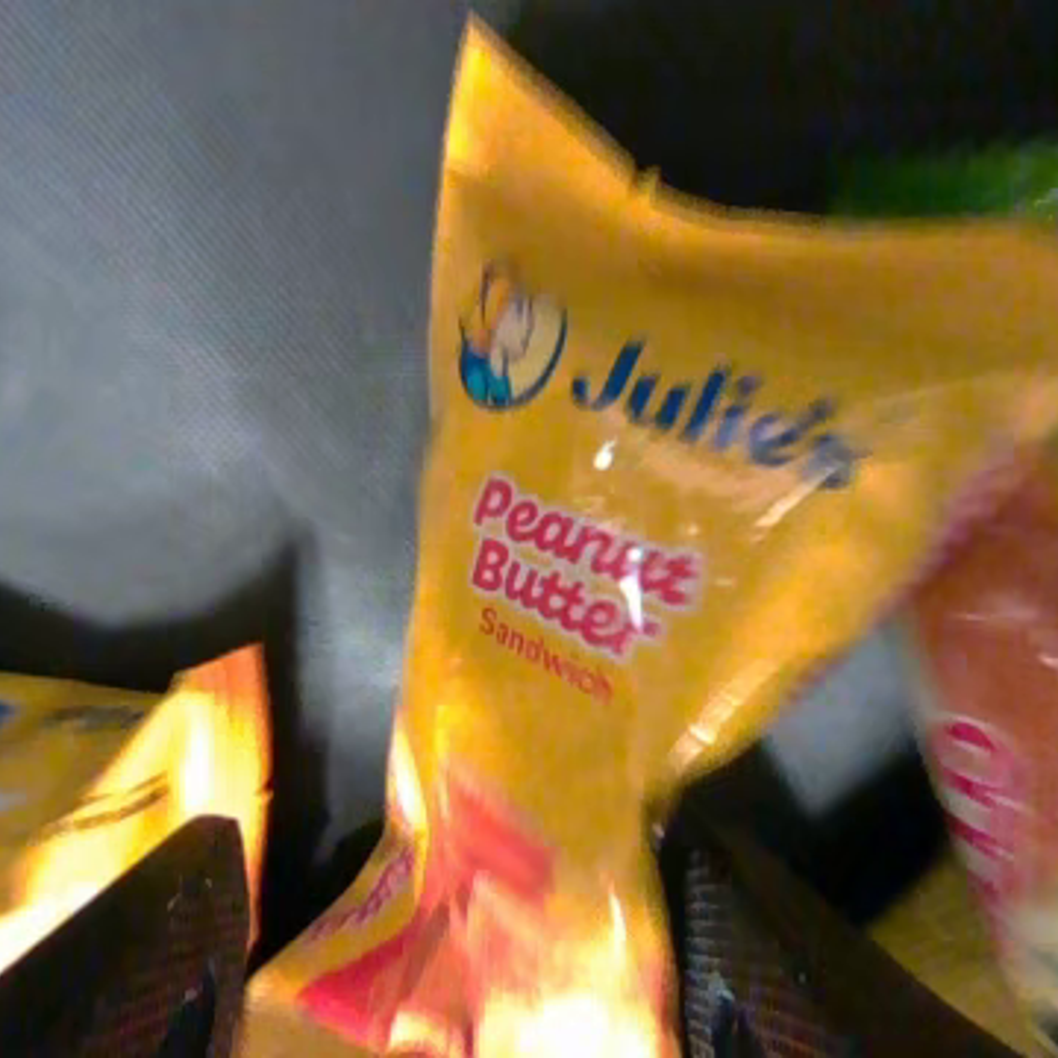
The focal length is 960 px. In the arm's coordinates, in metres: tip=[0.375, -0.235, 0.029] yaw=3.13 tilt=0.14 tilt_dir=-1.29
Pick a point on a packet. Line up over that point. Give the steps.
Packet: pixel (739, 386)
Where the gripper would land: (446, 869)
Offset right in the image ≈ 0.023 m
Offset up in the image ≈ 0.050 m
Image right, in the arm's axes = (cos(yaw), sin(yaw)) = (cos(3.13), sin(3.13)) = (-1.000, 0.012)
Image up, in the arm's axes = (-sin(yaw), cos(yaw)) = (-0.012, -1.000)
Move = offset right * image right + offset up * image up = 0.023 * (-1.000, 0.012) + 0.050 * (-0.012, -1.000) = (-0.024, -0.050) m
Target = tip + move = (0.375, -0.235) + (-0.024, -0.050) = (0.351, -0.285) m
Distance to move = sqrt((-0.024)^2 + (-0.050)^2) = 0.055 m
Lined up before the move (within 0.02 m)? 0.055 >= 0.02, so no
